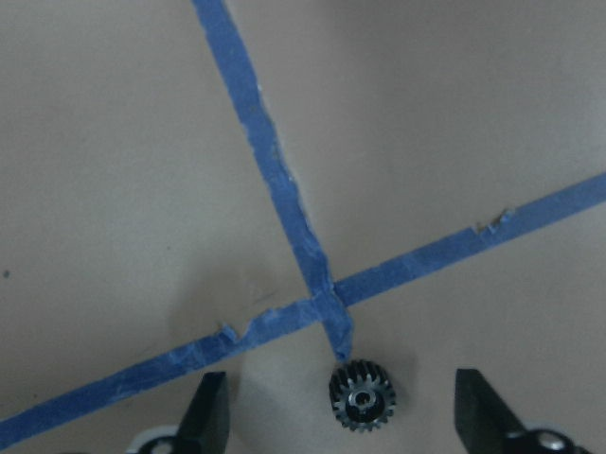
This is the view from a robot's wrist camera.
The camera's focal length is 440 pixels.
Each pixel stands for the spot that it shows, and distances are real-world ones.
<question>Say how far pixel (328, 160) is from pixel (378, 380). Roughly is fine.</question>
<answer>Just about 8 cm.</answer>
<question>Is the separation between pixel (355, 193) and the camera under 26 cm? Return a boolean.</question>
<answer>true</answer>
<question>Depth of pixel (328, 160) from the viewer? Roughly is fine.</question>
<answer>Maybe 14 cm.</answer>
